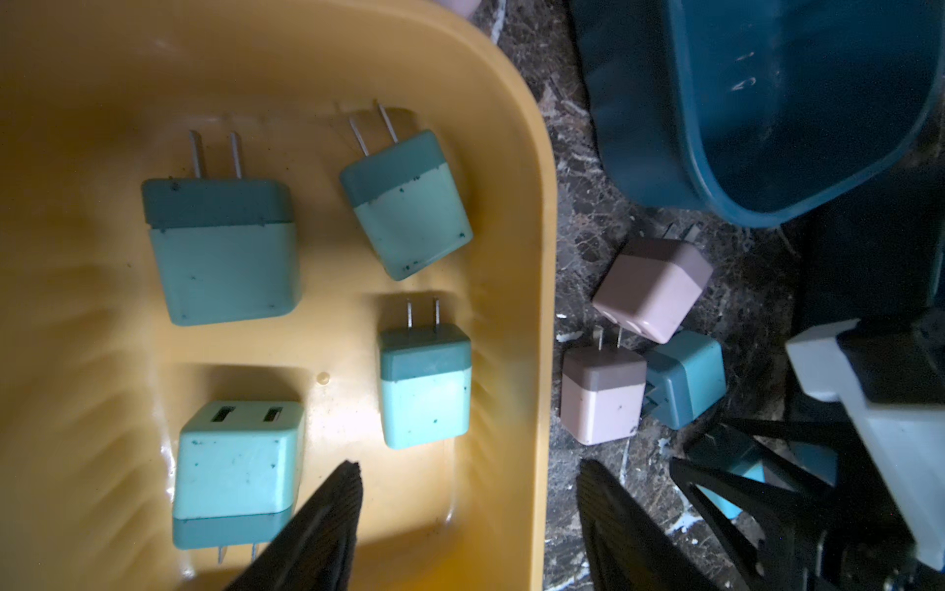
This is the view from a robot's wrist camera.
jaws-to-yellow plastic tray at pixel x=532, y=256 translation:
right by 23 mm, then up by 45 mm, then forward by 47 mm
the blue cube plug at pixel x=685, y=378 left/right of gripper:
right
